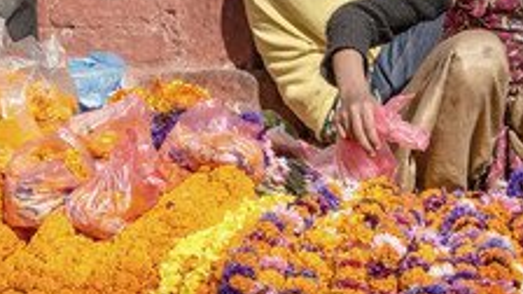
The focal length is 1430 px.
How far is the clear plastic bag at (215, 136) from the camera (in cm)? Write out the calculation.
Endpoints: (160, 150), (269, 150)
Physical size ≈ 26.6 cm
Apparent size = 269 - 160 = 109 px
Distance from the camera = focal length × physical size / apparent size = 1430 × 26.6 / 109 = 349.0 cm
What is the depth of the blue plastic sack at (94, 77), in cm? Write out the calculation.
Endpoints: (68, 70), (127, 70)
Physical size ≈ 17.6 cm
Apparent size = 127 - 68 = 59 px
Distance from the camera = focal length × physical size / apparent size = 1430 × 17.6 / 59 = 426.6 cm
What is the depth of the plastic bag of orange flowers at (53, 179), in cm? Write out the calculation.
Endpoints: (4, 220), (84, 147)
Physical size ≈ 25.5 cm
Apparent size = √((84 - 4)² + (220 - 147)²) = 108 px
Distance from the camera = focal length × physical size / apparent size = 1430 × 25.5 / 108 = 337.6 cm
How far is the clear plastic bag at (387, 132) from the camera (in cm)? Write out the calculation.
Endpoints: (336, 163), (410, 99)
Physical size ≈ 23.3 cm
Apparent size = √((410 - 336)² + (163 - 99)²) = 98 px
Distance from the camera = focal length × physical size / apparent size = 1430 × 23.3 / 98 = 340.0 cm
